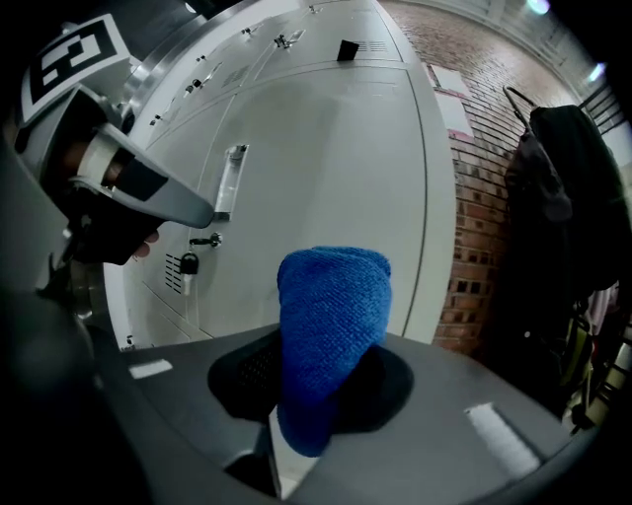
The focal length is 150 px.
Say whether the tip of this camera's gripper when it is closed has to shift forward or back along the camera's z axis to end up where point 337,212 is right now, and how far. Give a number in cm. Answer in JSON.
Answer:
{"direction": "forward", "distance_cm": 2.6}

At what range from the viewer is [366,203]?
12.6cm

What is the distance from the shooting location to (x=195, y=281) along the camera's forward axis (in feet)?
0.60

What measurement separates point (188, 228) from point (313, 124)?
0.23 m

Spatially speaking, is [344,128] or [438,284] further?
[344,128]

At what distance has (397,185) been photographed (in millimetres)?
118

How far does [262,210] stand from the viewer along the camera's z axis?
153mm

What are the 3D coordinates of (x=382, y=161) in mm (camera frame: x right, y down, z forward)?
(63, -85, 122)

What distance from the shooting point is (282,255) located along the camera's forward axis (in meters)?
0.14

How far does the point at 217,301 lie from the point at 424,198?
258 millimetres

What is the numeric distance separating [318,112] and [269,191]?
114 millimetres

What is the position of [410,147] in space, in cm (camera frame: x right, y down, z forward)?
(9.2, -10.1, 11.4)

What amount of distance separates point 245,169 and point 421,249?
8.29 inches

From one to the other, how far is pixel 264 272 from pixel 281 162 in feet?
0.40

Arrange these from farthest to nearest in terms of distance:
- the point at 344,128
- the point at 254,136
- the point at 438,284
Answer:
the point at 254,136, the point at 344,128, the point at 438,284

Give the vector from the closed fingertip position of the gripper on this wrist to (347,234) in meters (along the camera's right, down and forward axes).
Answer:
(0.034, -0.068, 0.023)

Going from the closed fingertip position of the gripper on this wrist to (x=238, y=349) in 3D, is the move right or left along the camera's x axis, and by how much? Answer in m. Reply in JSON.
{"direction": "left", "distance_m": 0.031}

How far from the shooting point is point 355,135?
128 millimetres

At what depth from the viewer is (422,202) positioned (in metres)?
0.11

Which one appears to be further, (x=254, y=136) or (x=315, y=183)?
(x=254, y=136)

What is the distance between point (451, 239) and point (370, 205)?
0.259 ft

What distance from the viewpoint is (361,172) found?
4.99 inches

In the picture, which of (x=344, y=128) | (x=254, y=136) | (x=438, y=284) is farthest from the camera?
(x=254, y=136)

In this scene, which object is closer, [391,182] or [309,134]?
[391,182]

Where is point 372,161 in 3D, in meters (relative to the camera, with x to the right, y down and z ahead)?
(0.054, -0.085, 0.124)

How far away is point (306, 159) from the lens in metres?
0.14

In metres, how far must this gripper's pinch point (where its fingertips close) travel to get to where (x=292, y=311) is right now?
0.04
